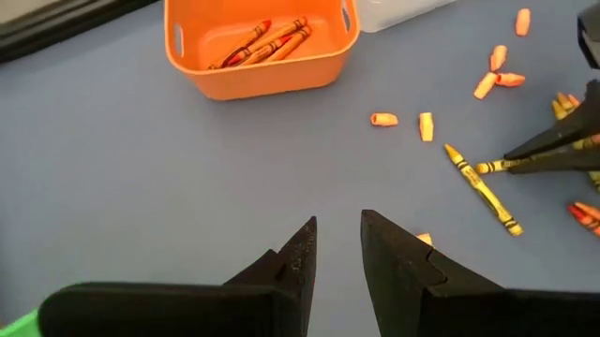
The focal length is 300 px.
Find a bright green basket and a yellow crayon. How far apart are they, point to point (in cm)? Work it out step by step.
Bright green basket: at (28, 321), depth ≈ 17.9 cm
Yellow crayon: at (511, 225), depth ≈ 24.8 cm
Offset in the image plane ≈ 33.8 cm
Depth offset = 24.8 − 17.9 = 6.9 cm
Total distance = √(offset in the image plane² + depth offset²) = √(33.8² + 6.9²) = 34.5 cm
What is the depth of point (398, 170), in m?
0.268
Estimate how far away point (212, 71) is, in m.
0.233
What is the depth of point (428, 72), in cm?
29.8
